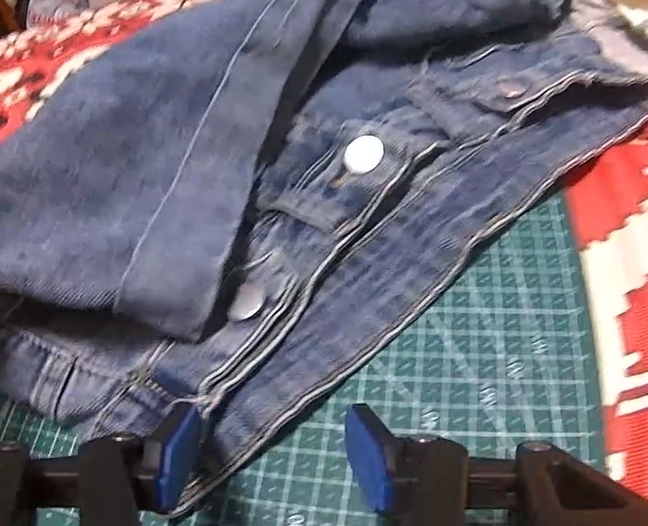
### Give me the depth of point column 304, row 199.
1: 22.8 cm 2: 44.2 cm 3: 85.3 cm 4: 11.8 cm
1

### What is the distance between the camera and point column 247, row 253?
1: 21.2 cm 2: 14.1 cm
1

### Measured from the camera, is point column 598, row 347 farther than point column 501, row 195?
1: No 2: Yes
1

